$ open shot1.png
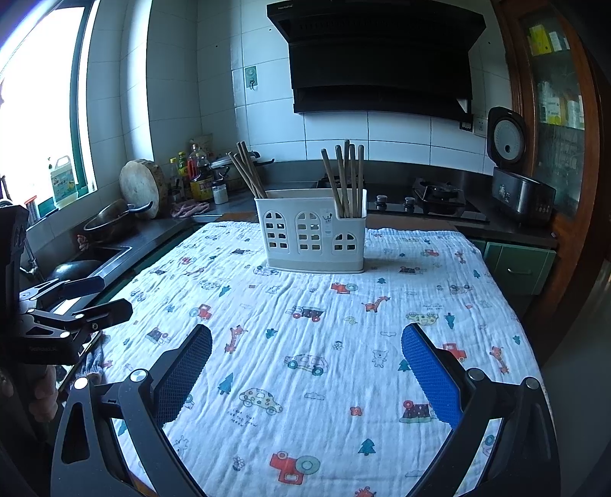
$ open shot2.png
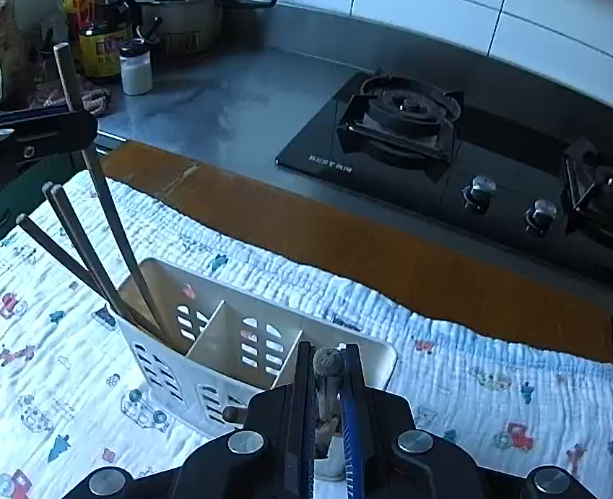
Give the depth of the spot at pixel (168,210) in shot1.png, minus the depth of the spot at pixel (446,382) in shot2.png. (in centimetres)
52.3 cm
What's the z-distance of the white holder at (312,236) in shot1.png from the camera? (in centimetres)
approx. 41.0 cm
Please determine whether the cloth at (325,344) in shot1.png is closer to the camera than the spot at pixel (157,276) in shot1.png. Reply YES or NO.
YES
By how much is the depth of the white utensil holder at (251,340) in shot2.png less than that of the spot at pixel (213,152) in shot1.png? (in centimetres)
96.8 cm
